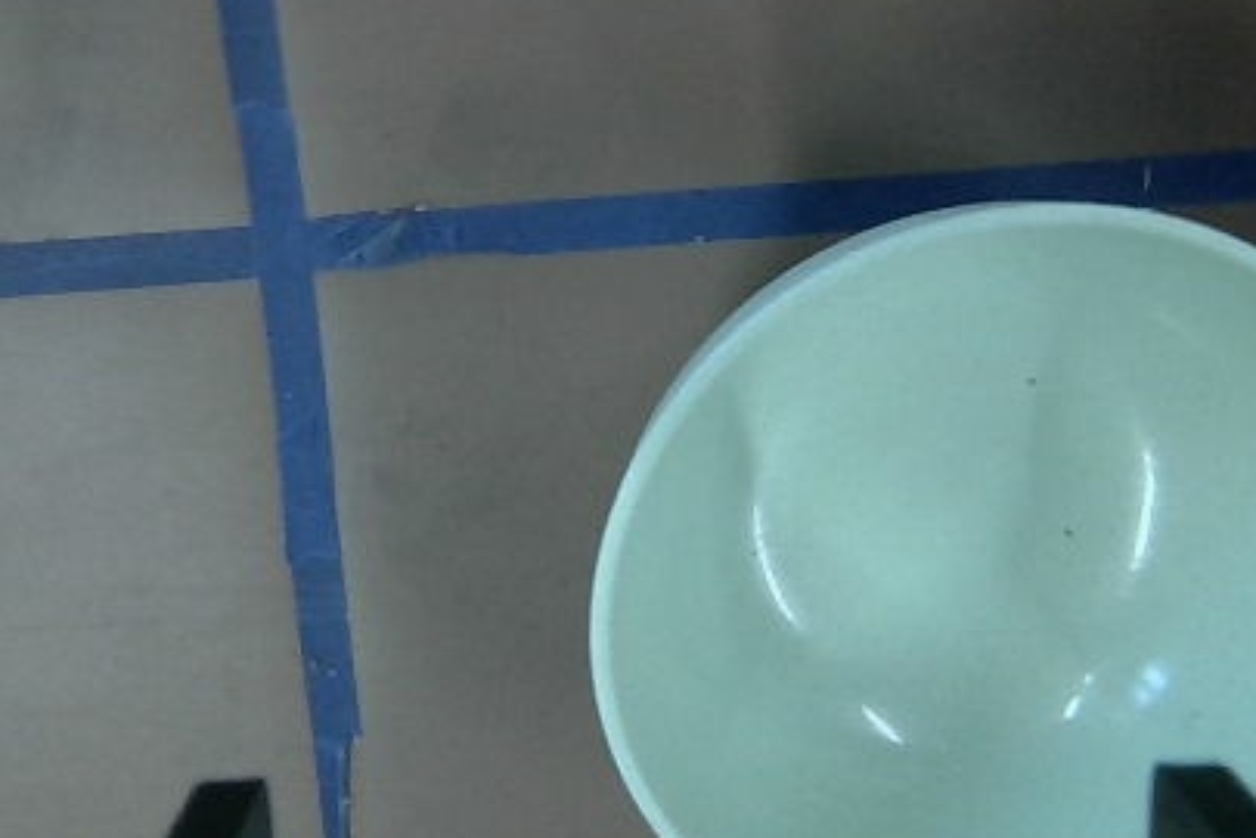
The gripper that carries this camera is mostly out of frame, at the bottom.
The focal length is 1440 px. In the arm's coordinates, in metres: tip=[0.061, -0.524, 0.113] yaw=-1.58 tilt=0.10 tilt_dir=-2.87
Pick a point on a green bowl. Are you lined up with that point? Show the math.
Green bowl: at (1034, 501)
Spot straight below the gripper: (652, 525)
Error right in the picture ≈ 0.076 m
Error up in the picture ≈ -0.011 m
Picture right, in the arm's axes = (cos(yaw), sin(yaw)) = (cos(-1.58), sin(-1.58)) = (-0.009, -1.000)
Picture up, in the arm's axes = (-sin(yaw), cos(yaw)) = (1.000, -0.009)
Move = error right × picture right + error up × picture up = 0.076 × (-0.009, -1.000) + (-0.011) × (1.000, -0.009) = (-0.012, -0.076) m
New position = tip + move = (0.061, -0.524) + (-0.012, -0.076) = (0.049, -0.600) m
Length of the move = √((-0.012)² + (-0.076)²) = 0.077 m
Lined up (within 0.02 m)? 0.077 ≥ 0.02, so no
